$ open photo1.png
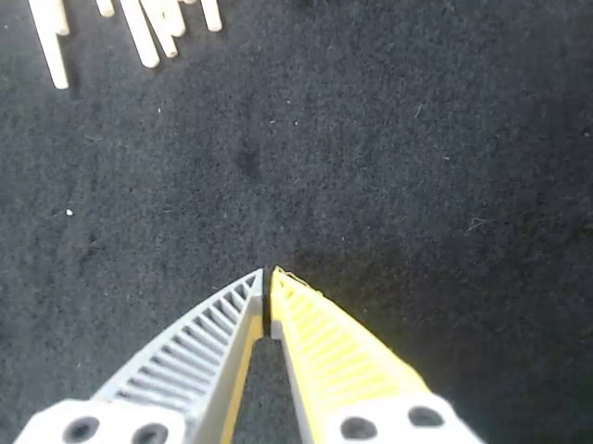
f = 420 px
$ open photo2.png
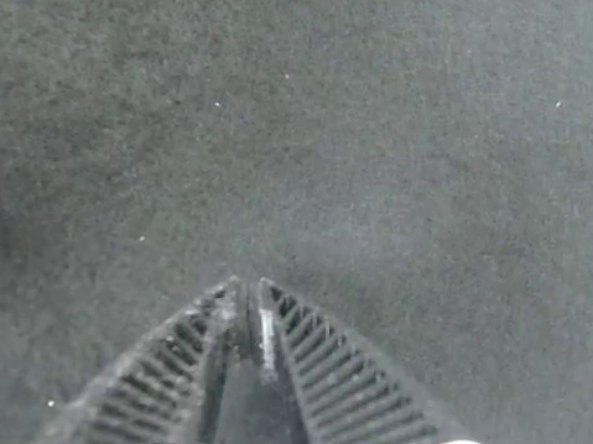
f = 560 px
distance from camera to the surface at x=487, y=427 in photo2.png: 16.3 cm
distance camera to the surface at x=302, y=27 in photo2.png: 17.1 cm
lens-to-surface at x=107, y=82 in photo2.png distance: 15.3 cm
